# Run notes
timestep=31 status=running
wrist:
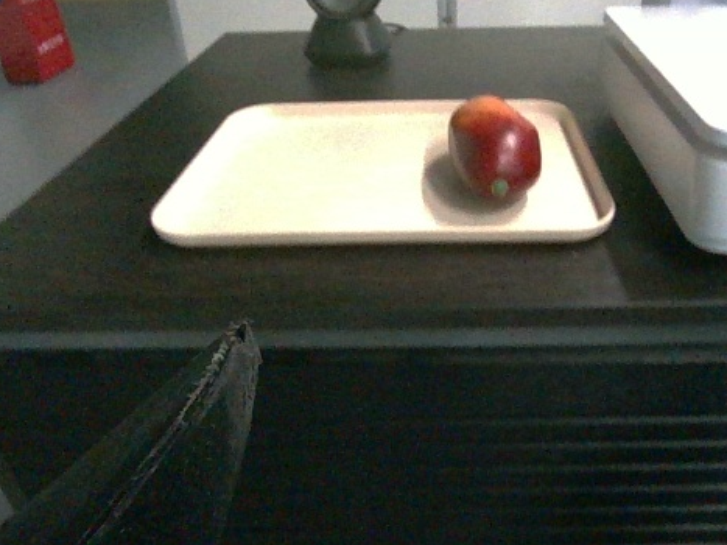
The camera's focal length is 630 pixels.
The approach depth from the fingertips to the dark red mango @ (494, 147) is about 291mm.
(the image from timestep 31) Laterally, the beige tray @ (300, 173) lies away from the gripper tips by 123mm to the left.
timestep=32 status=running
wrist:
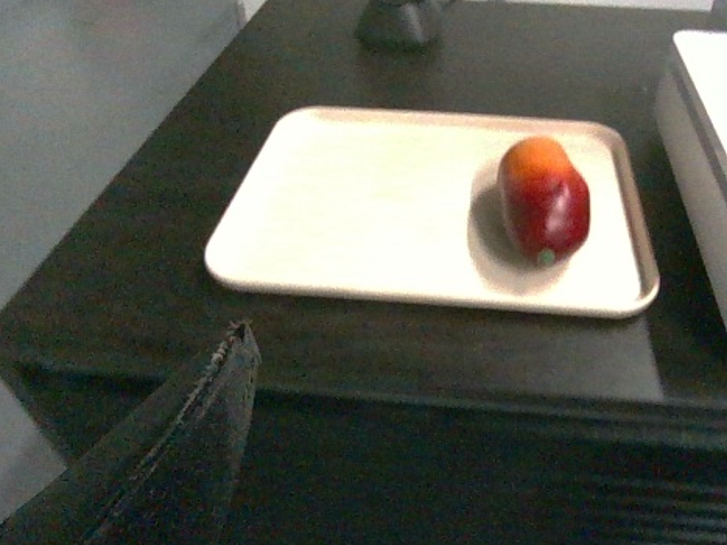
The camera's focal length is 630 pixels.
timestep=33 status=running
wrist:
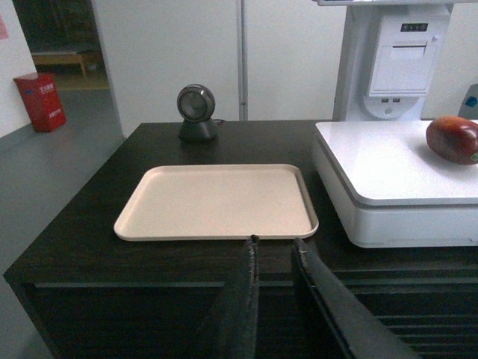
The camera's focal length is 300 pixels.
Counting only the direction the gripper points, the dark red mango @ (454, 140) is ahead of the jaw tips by 298mm.
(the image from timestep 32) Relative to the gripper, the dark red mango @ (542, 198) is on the right.
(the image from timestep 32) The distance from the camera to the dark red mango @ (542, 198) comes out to 402mm.
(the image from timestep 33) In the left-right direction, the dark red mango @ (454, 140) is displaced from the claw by 272mm to the right.
